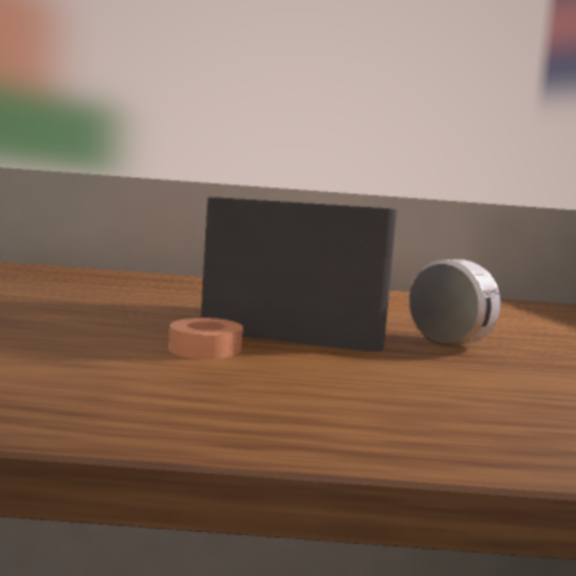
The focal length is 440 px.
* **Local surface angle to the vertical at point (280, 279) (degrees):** 0
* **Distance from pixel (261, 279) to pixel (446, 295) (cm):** 18
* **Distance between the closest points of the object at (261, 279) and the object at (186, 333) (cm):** 2
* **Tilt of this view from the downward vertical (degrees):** 82
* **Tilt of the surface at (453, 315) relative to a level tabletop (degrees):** 90
